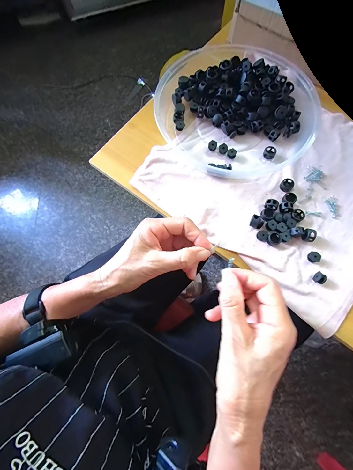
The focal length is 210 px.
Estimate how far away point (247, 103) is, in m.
0.31
